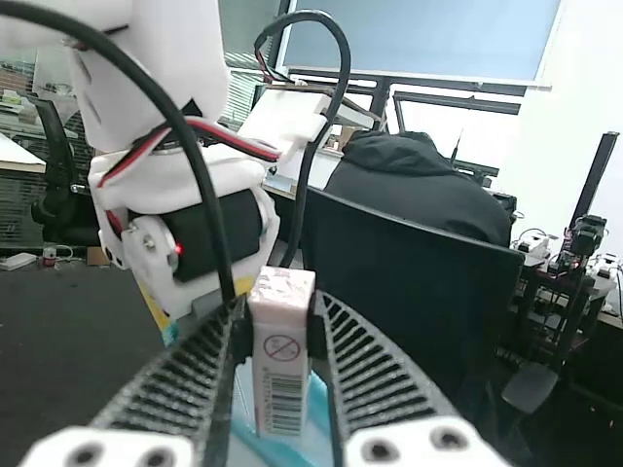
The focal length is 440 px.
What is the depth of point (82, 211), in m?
1.698
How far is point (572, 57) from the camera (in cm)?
194.6
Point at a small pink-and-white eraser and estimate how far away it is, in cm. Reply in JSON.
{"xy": [280, 351], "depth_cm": 13.0}
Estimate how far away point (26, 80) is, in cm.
205.5
